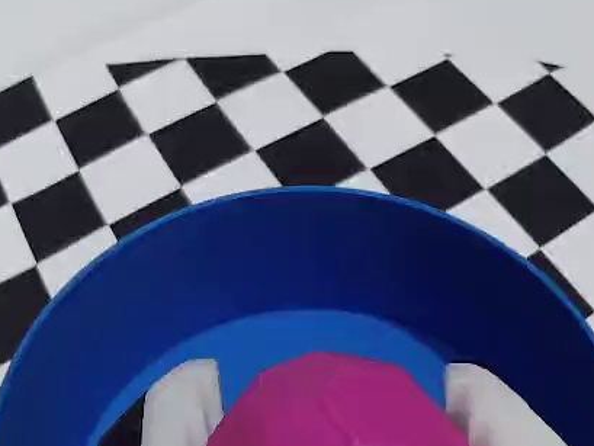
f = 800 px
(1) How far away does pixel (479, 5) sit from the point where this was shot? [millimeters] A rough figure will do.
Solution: around 223 millimeters
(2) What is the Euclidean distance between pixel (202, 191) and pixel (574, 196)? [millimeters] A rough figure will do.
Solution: around 88 millimeters
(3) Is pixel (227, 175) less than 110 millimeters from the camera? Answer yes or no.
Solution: no
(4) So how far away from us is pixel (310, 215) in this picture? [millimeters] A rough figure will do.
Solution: around 141 millimeters
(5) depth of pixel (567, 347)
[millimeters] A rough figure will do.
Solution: around 123 millimeters
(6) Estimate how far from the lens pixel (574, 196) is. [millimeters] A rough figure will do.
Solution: around 181 millimeters
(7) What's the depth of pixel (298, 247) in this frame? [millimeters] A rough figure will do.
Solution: around 148 millimeters
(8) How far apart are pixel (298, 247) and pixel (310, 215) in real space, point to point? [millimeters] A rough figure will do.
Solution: around 9 millimeters
